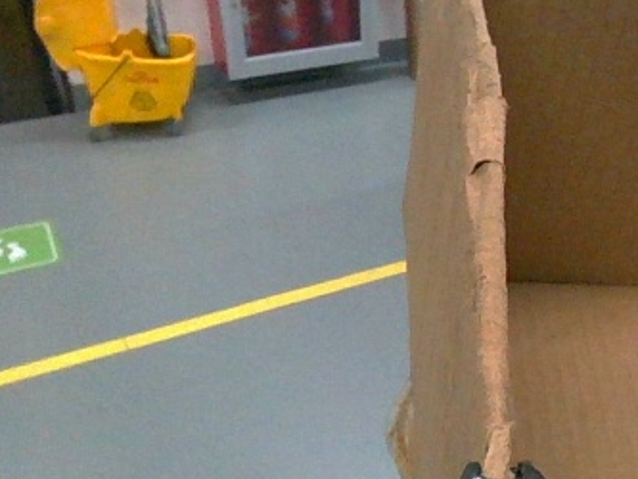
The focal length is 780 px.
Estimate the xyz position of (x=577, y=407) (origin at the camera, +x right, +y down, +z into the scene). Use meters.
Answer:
(0.111, 0.072, 0.317)

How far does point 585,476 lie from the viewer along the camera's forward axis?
291mm

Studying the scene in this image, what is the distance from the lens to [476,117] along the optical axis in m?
0.152

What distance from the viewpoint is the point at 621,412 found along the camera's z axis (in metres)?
0.314

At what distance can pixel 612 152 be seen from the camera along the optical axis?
12.80 inches

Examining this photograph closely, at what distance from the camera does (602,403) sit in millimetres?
318

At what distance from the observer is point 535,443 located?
30.4 cm

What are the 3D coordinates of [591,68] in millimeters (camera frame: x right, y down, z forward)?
(107, -68, 300)

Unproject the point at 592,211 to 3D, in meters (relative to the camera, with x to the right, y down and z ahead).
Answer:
(0.126, -0.013, 0.347)

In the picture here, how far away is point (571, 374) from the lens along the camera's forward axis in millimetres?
330

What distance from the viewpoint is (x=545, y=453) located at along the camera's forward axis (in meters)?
0.300

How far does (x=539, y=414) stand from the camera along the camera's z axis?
314mm
